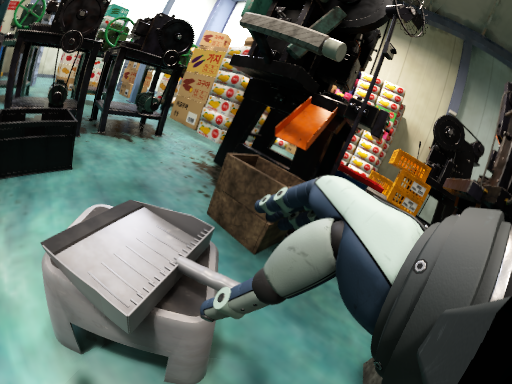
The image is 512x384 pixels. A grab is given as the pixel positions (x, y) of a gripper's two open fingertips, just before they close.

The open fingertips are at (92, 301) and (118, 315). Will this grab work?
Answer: No

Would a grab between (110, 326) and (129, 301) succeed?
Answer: Yes

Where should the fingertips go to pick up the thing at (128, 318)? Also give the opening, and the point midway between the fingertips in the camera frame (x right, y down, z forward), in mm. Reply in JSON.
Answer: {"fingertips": [[162, 269], [170, 295]], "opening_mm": 49, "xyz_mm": [-127, 128, 267]}

